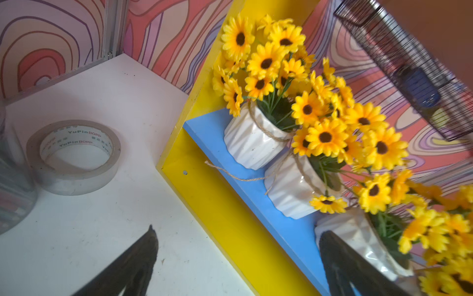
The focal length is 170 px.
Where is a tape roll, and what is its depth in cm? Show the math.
Location: (63, 134)
Endpoints: (67, 120), (82, 194)
Apparent size = √((82 - 67)² + (194 - 120)²) = 76 px
Physical size ≈ 10.6 cm
Distance = focal length × physical size / apparent size = 170 × 10.6 / 76 = 23.7 cm
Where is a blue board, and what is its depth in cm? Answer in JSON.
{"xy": [293, 232], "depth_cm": 24.0}
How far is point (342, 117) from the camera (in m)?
0.178
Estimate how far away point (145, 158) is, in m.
0.328
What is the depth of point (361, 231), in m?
0.204
